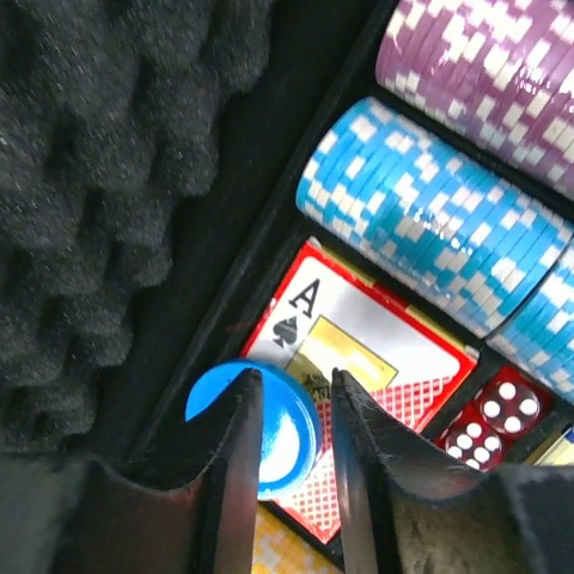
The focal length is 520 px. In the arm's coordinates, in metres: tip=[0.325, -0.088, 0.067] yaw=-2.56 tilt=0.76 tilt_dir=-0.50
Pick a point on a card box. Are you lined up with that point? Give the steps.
Card box: pixel (349, 339)
Spot straight below the gripper: (330, 361)
Gap right in the image ~ 0.005 m
Gap up in the image ~ 0.008 m
Image right, in the arm's axes = (cos(yaw), sin(yaw)) = (cos(-2.56), sin(-2.56)) = (-0.836, -0.549)
Image up, in the arm's axes = (-sin(yaw), cos(yaw)) = (0.549, -0.836)
Move = gap right * image right + gap up * image up = 0.005 * (-0.836, -0.549) + 0.008 * (0.549, -0.836) = (0.000, -0.009) m
Goal = tip + move = (0.325, -0.088) + (0.000, -0.009) = (0.325, -0.097) m
Distance to move = sqrt(0.000**2 + (-0.009)**2) = 0.009 m
Lined up (within 0.02 m)? 0.009 < 0.02, so yes
